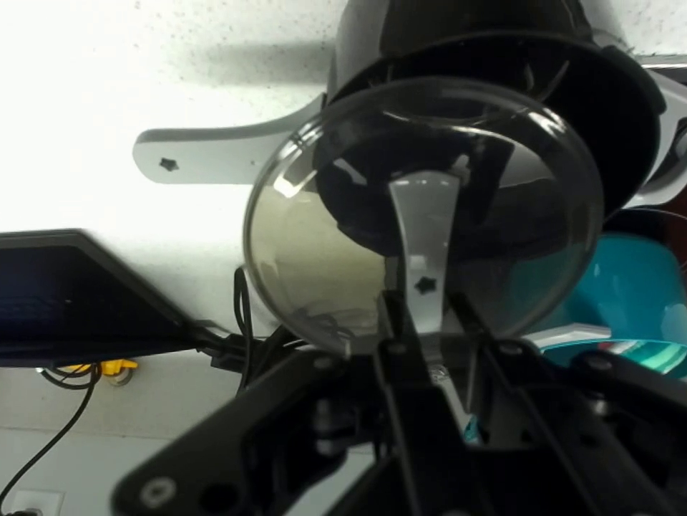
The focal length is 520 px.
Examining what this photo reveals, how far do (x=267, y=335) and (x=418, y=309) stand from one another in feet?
1.374

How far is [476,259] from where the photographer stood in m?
0.181

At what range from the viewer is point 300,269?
0.603 feet

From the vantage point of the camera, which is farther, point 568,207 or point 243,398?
point 568,207

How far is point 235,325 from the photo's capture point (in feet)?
1.931

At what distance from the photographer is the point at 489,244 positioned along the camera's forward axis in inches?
7.00

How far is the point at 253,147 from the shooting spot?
0.593 ft

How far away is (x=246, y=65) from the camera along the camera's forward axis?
25.8 centimetres

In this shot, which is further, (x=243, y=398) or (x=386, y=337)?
(x=386, y=337)

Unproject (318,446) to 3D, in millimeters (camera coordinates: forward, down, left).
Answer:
(122, 44, 6)

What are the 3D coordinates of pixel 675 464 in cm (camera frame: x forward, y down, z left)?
(10.5, 4.1, -6.5)

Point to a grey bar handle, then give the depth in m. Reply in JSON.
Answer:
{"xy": [426, 236], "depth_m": 0.163}

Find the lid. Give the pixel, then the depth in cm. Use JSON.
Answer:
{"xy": [323, 244], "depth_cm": 17.9}

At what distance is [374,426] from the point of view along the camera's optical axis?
124mm

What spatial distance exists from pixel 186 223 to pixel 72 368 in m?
0.339

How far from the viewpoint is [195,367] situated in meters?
0.689

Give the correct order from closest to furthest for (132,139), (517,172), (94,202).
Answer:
(517,172), (132,139), (94,202)

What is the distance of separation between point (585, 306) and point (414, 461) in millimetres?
273

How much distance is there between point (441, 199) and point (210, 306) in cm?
42.8

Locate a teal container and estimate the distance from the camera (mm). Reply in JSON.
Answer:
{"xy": [637, 287], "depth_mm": 321}
